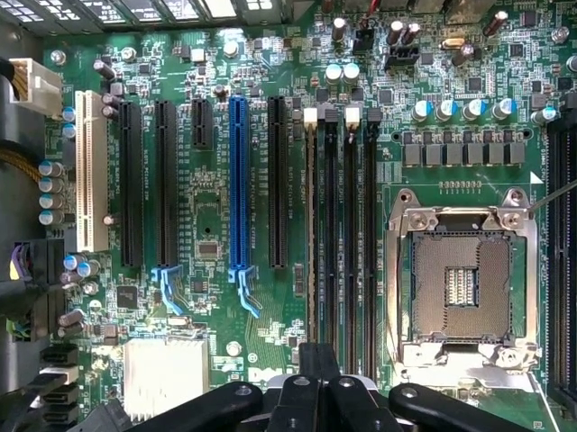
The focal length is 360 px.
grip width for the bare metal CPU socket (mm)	48
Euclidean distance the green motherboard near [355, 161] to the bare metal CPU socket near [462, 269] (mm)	80
